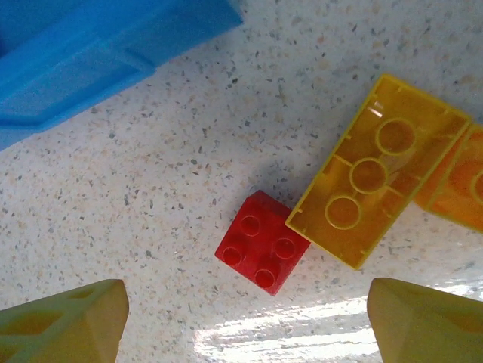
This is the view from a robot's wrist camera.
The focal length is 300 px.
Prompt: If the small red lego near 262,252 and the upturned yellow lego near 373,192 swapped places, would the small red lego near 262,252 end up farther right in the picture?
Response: yes

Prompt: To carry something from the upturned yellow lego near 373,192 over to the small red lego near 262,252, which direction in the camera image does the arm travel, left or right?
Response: left

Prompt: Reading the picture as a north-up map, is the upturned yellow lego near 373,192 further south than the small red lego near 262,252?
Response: no

